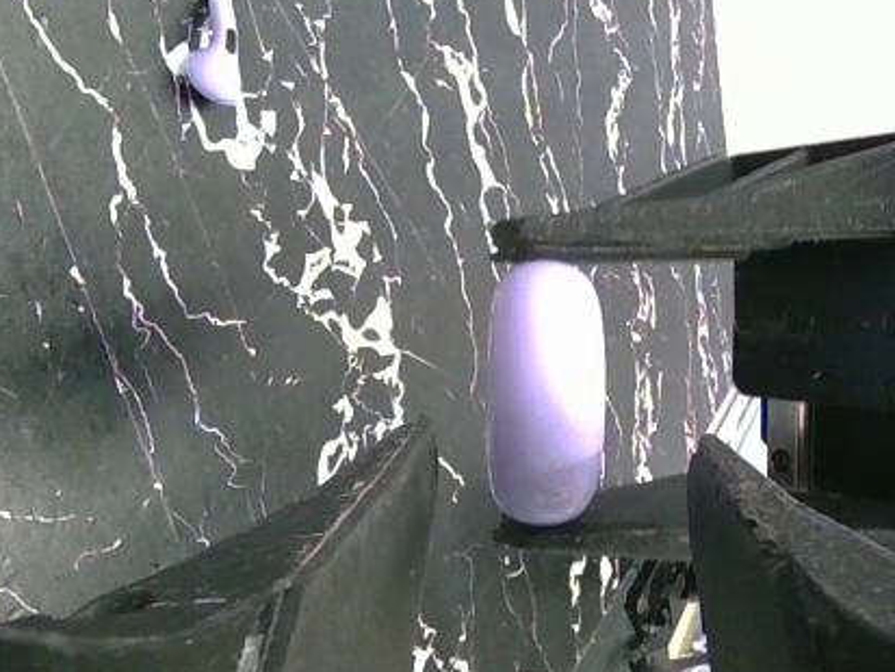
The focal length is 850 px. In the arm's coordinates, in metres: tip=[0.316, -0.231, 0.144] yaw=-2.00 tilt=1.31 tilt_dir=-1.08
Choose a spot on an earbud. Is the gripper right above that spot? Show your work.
Earbud: pixel (209, 68)
Going straight down, the gripper lands at: (556, 447)
Offset right in the image ≈ 0.030 m (as if seen from straight overhead; perspective puts the point's pixel left of the landing spot)
Offset up in the image ≈ 0.092 m
Image right, in the arm's axes = (cos(yaw), sin(yaw)) = (cos(-2.00), sin(-2.00)) = (-0.416, -0.909)
Image up, in the arm's axes = (-sin(yaw), cos(yaw)) = (0.909, -0.416)
Move = offset right × image right + offset up × image up = 0.030 × (-0.416, -0.909) + 0.092 × (0.909, -0.416) = (0.071, -0.066) m
Goal = tip + move = (0.316, -0.231) + (0.071, -0.066) = (0.387, -0.297) m
Distance to move = √(0.071² + (-0.066)²) = 0.097 m
Lined up (within 0.02 m)? 0.097 ≥ 0.02, so no
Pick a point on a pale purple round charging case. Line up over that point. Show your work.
Pale purple round charging case: pixel (547, 356)
Going straight down, the gripper lands at: (556, 447)
Offset right in the image ≈ -0.008 m
Offset up in the image ≈ 0.016 m
Image right, in the arm's axes = (cos(yaw), sin(yaw)) = (cos(-2.00), sin(-2.00)) = (-0.416, -0.909)
Image up, in the arm's axes = (-sin(yaw), cos(yaw)) = (0.909, -0.416)
Move = offset right × image right + offset up × image up = -0.008 × (-0.416, -0.909) + 0.016 × (0.909, -0.416) = (0.018, 0.001) m
Goal = tip + move = (0.316, -0.231) + (0.018, 0.001) = (0.334, -0.230) m
Distance to move = √(0.018² + 0.001²) = 0.018 m
Lined up to begin with (within 0.02 m)? 0.018 < 0.02, so yes
